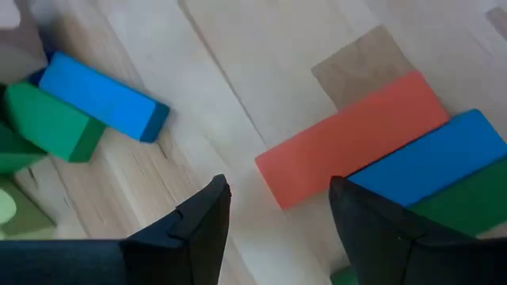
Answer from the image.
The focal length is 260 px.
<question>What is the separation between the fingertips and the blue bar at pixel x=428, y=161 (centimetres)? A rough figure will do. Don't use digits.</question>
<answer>Seven centimetres</answer>
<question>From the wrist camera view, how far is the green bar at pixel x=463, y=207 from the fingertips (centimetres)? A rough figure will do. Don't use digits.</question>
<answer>Eight centimetres</answer>
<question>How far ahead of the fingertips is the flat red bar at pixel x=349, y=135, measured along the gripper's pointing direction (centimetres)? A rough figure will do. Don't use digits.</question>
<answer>Two centimetres</answer>
